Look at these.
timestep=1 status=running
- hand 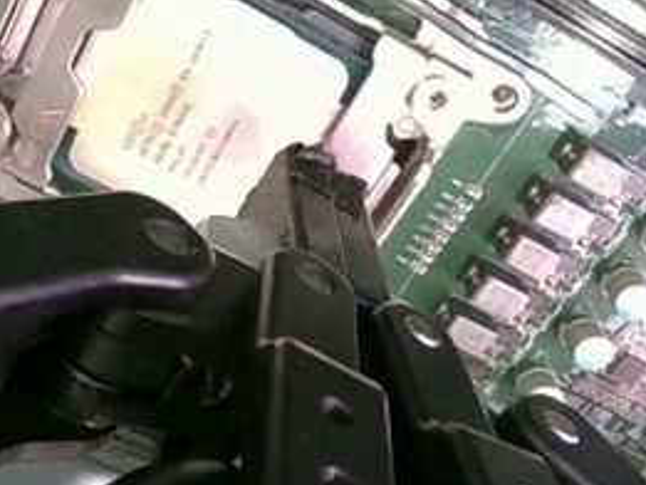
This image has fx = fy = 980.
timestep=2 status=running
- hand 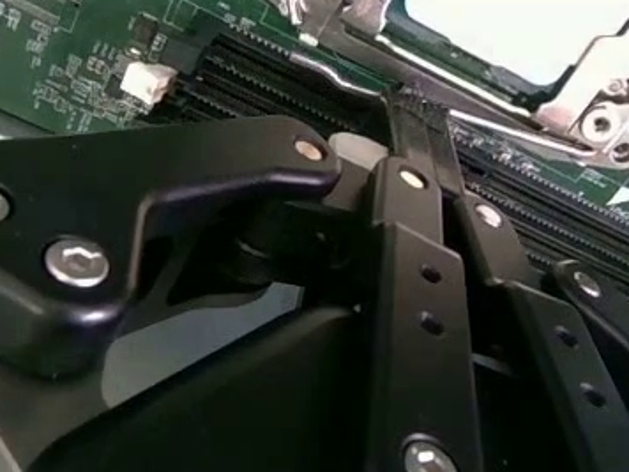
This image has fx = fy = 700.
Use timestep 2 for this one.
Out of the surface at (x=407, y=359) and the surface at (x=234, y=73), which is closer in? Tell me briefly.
The surface at (x=407, y=359), it seems.
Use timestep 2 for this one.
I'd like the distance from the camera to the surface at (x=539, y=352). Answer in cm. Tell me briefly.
Close to 9.1 centimeters.
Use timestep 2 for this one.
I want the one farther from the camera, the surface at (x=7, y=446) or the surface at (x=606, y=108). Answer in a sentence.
The farther one is the surface at (x=606, y=108).
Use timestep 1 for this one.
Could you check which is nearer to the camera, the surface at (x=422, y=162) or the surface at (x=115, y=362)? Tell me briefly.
The surface at (x=115, y=362), by the look of it.
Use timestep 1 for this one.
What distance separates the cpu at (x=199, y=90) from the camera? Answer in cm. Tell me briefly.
Estimated at 17.4 centimeters.
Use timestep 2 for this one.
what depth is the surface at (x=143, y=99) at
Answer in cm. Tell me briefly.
Estimated at 14.5 centimeters.
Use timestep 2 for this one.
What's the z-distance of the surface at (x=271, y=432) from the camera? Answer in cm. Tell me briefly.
Around 7.2 centimeters.
